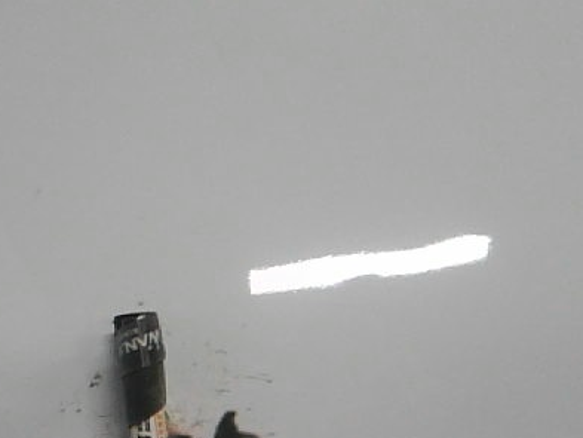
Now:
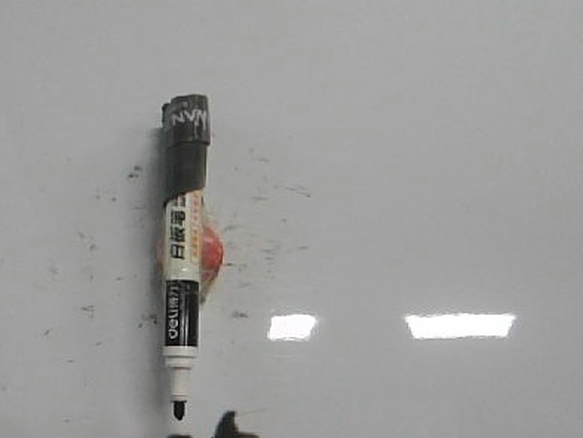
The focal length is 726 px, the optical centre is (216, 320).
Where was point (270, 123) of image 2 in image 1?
[223, 314]
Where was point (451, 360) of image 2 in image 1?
out of view
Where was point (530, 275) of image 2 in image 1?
[493, 431]
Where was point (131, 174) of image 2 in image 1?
[92, 383]
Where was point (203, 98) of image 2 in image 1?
[153, 316]
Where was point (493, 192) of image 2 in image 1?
[449, 354]
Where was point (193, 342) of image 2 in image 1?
out of view
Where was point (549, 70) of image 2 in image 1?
[492, 226]
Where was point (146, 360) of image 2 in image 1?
out of view
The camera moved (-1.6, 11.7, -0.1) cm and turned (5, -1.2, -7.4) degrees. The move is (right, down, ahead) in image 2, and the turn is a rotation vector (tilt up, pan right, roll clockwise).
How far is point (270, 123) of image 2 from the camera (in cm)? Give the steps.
Match in image 1: (223, 314)
Lens distortion: small
Without the rotation = (223, 314) rotated by (-5, 1.2, 7.4) degrees = (235, 379)
Disparity in y = 379 - 123 = 256 px
Pixels from centre = 379 - 320 = 59 px
Depth = (focal length × move down - pixels from centre × move ahead) / disparity = (726 × 11.7 - 59 × (-0.1)) / 256 = (8494.2 - (-5.9)) / 256 = 8500.1 / 256 = 33.2 cm
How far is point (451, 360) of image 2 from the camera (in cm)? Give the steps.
Match in image 1: out of view, so can't triangulate
Depth by eye ≈ 32.8 cm
